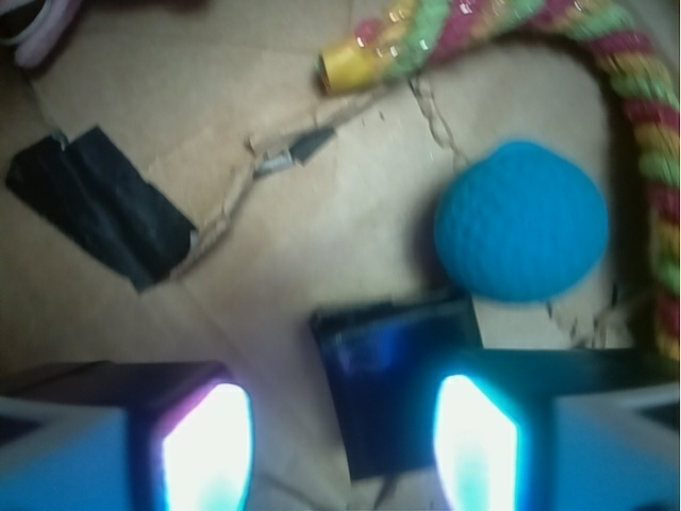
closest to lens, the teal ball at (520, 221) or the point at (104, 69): the teal ball at (520, 221)
